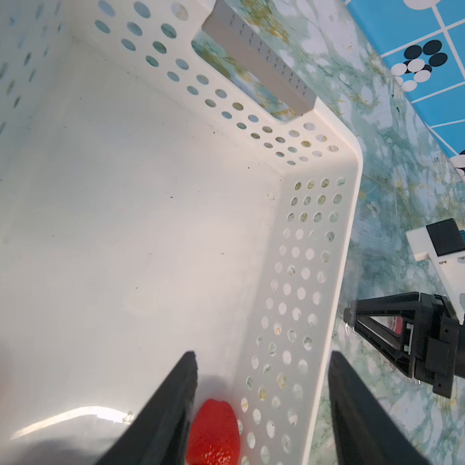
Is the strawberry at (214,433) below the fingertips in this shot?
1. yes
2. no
1
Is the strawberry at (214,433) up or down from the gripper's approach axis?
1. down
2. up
1
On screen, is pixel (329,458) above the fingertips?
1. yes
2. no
2
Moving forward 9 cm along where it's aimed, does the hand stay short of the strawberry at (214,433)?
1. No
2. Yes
1
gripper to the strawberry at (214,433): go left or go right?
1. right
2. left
2
